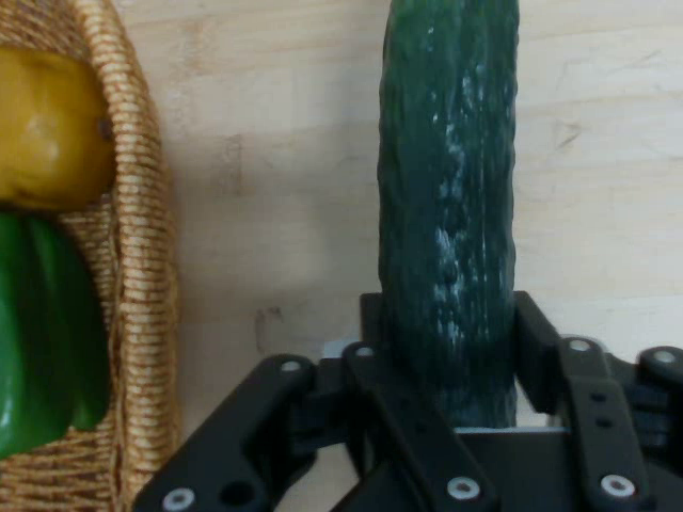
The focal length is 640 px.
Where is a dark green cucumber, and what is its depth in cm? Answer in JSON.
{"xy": [449, 79], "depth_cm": 15.7}
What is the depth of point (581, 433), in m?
0.106
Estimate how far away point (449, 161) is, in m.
0.158
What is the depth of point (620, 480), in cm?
9.4
